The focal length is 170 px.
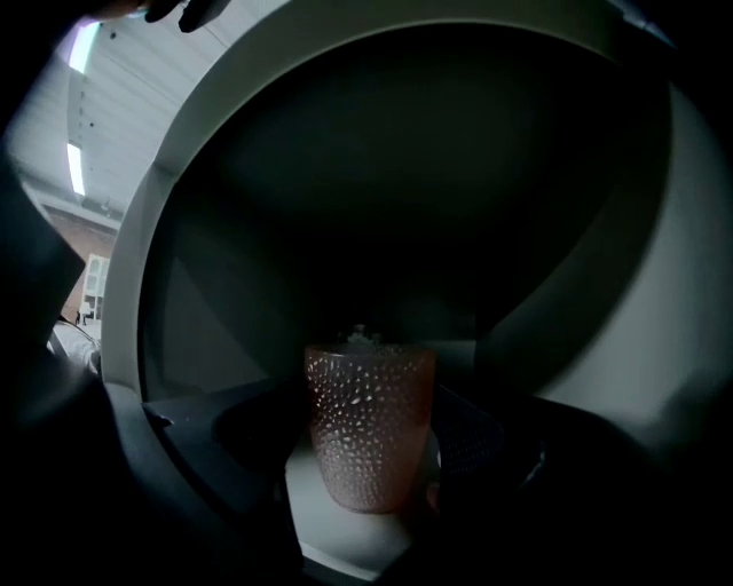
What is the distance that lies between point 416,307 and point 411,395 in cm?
30.5

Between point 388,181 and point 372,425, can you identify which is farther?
point 388,181

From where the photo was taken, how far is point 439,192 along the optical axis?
0.128 m

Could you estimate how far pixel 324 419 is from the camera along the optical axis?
76 mm

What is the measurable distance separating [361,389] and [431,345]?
31.6 cm

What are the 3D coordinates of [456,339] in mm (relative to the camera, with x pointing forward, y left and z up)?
(330, -186, -100)

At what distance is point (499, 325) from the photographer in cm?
21.4

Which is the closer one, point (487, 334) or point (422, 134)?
point (422, 134)

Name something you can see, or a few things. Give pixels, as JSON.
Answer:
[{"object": "pink dimpled glass cup", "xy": [369, 429]}, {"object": "pale shelf", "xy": [344, 538]}]

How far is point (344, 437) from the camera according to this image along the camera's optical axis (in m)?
0.073

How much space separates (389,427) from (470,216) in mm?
196

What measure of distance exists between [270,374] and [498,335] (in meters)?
0.304

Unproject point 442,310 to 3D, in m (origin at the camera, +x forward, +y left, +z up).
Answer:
(0.347, -0.159, -0.041)

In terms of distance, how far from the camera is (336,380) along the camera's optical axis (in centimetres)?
7.4

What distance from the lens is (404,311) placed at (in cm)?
37.0

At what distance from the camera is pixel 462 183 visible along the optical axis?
115mm

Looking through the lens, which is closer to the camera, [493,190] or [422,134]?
[422,134]

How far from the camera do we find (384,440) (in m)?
0.070
